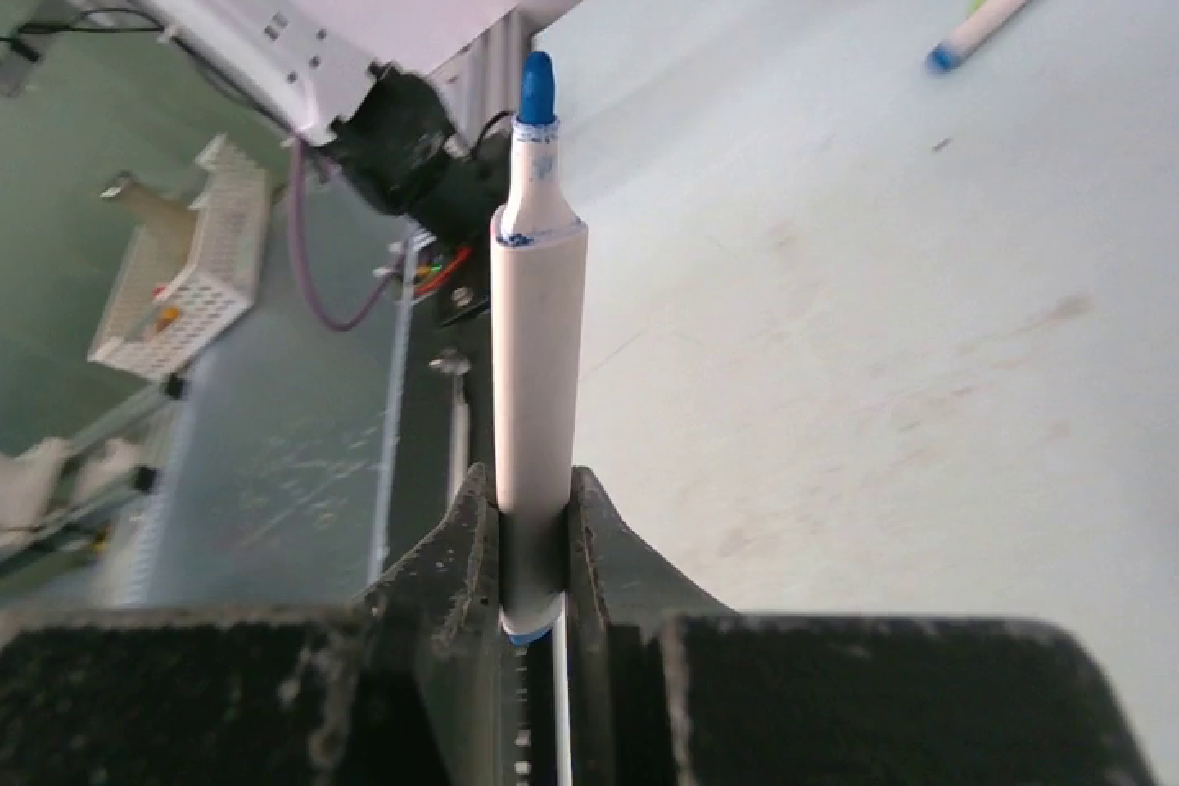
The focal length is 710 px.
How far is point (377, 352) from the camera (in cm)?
60.8
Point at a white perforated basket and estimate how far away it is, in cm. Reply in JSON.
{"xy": [208, 290], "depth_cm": 79.6}
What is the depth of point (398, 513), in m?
0.490
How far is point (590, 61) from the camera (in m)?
0.616
